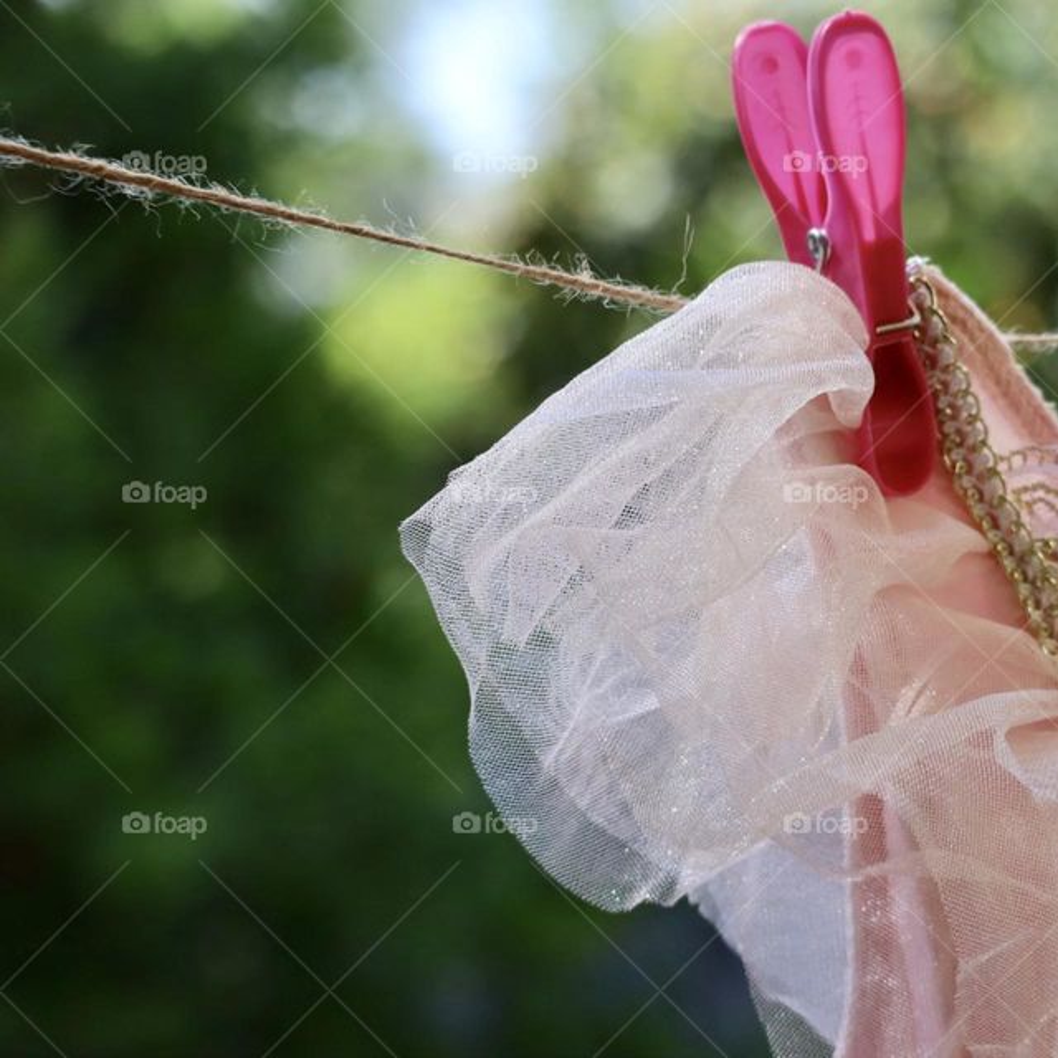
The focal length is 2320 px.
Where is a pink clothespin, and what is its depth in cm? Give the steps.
Position in the image: (845, 204)
Opposite edges: (792, 28), (918, 488)
Size in the image = √((918 − 792)² + (488 − 28)²) = 477 px
Actual size ≈ 7.4 cm
Depth = focal length × actual size / size in the image = 2320 × 7.4 / 477 = 36.0 cm
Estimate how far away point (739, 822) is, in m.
0.336
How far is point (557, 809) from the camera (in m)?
0.357
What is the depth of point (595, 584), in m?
0.335
